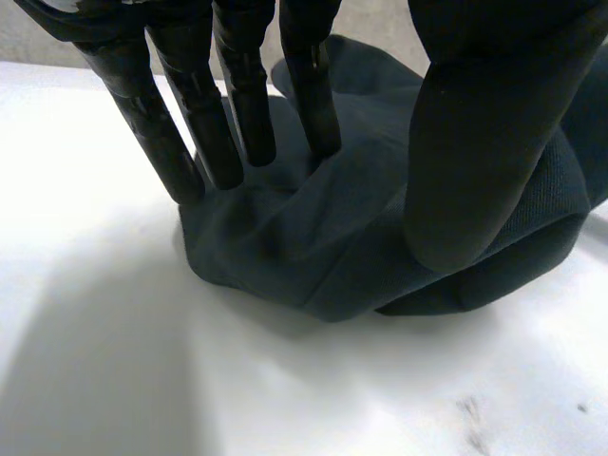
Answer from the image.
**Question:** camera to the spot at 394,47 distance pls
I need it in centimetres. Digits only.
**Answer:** 74.5

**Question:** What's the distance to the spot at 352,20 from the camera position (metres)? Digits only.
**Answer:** 0.692

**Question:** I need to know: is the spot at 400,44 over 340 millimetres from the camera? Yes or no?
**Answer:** yes

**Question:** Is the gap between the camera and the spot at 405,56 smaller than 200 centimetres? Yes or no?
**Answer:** yes

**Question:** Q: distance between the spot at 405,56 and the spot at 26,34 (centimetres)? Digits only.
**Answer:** 66.0

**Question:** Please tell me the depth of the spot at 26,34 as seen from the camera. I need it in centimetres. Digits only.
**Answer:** 55.4

